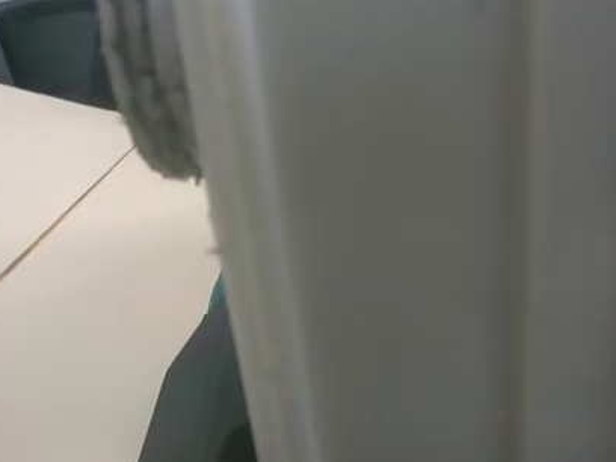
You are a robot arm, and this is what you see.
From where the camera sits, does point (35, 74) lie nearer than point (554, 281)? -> no
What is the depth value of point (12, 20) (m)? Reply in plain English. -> The distance between the lens and point (12, 20) is 0.741 meters.
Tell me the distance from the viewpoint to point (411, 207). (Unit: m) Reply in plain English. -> The z-distance from the camera to point (411, 207) is 0.056 meters.
